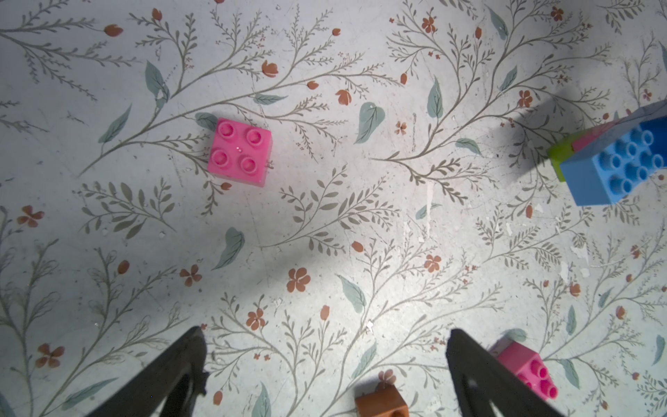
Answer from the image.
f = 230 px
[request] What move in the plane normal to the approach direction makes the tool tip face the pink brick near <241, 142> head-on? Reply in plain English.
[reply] Lining up the fingers on the pink brick near <241, 142> means moving them 5.6 centimeters left and 5.8 centimeters up.
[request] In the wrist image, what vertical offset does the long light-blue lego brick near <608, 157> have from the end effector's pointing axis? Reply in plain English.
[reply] In the end effector frame, the vertical misalignment between the approach axis and the long light-blue lego brick near <608, 157> is 4.9 centimeters up.
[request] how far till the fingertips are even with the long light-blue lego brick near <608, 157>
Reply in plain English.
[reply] The forward offset of the long light-blue lego brick near <608, 157> from the gripper's fingertips along the tool axis is 8.3 centimeters.
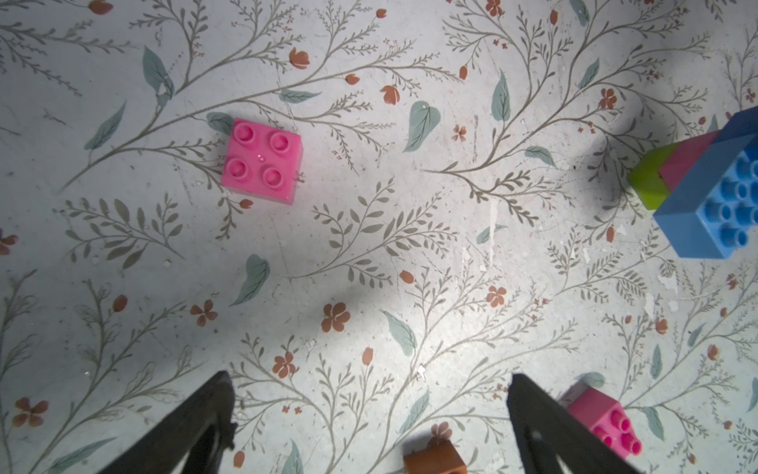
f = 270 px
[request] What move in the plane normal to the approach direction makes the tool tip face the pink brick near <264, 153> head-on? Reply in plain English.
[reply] Lining up the fingers on the pink brick near <264, 153> means moving them 5.6 centimeters left and 6.4 centimeters up.
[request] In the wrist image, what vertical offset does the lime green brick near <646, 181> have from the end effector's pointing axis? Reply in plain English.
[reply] In the end effector frame, the vertical misalignment between the approach axis and the lime green brick near <646, 181> is 3.6 centimeters up.
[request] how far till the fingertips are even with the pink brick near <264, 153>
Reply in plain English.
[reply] The forward offset of the pink brick near <264, 153> from the gripper's fingertips along the tool axis is 7.1 centimeters.
